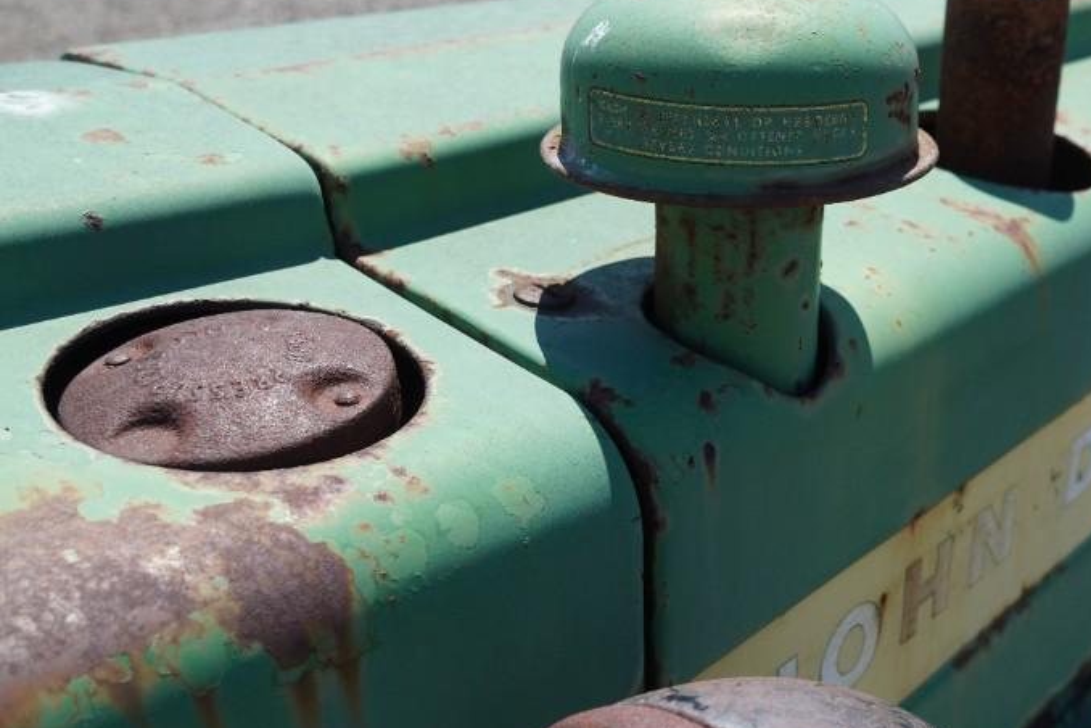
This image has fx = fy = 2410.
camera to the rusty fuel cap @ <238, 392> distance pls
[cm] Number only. 76.7
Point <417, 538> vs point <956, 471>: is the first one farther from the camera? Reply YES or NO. NO
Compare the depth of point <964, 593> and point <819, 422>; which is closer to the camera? point <819, 422>
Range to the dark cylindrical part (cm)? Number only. 103.7
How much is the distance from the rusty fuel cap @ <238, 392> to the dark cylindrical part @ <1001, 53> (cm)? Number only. 40.1
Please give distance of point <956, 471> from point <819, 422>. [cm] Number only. 12.0
